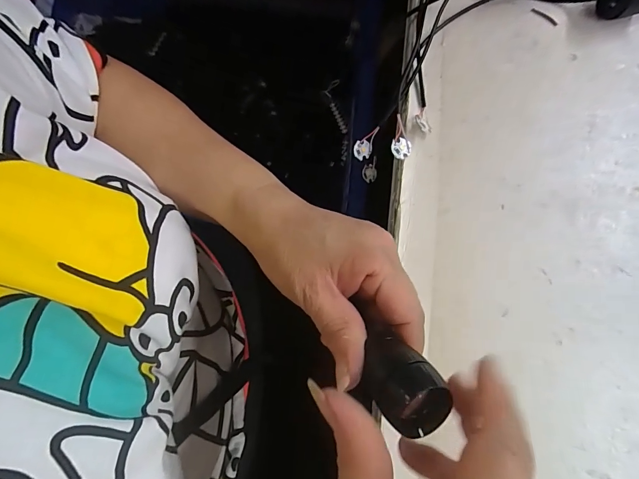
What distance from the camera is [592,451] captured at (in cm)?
21.9

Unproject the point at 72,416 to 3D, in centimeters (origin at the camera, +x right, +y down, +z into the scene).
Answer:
(-11.4, 8.2, 16.7)

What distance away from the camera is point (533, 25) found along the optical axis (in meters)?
0.273

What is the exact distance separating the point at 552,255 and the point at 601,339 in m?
0.059

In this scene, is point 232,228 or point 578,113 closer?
point 232,228

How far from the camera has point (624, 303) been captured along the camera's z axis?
0.235 m

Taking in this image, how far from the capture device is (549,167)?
0.841 feet

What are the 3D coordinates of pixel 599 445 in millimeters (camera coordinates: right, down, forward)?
(169, 124, 219)

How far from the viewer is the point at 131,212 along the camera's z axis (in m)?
0.192

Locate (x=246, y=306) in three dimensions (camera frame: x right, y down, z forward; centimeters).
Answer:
(-7.2, 6.7, 35.9)

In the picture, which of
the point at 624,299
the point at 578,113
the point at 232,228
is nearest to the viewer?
the point at 232,228

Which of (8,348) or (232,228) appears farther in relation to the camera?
(232,228)

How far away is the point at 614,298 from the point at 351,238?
190mm

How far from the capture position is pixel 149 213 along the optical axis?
200 millimetres

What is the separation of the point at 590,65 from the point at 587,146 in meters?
0.064

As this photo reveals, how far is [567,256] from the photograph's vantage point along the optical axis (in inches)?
9.54

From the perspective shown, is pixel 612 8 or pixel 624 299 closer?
pixel 624 299

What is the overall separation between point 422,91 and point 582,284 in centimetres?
17.0

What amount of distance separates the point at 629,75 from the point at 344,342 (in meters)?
0.291

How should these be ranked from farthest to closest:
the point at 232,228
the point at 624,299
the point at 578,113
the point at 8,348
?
the point at 578,113 → the point at 624,299 → the point at 232,228 → the point at 8,348

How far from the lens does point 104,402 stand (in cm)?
18.3

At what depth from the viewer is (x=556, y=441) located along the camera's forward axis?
0.220 meters

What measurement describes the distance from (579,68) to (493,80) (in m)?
0.064
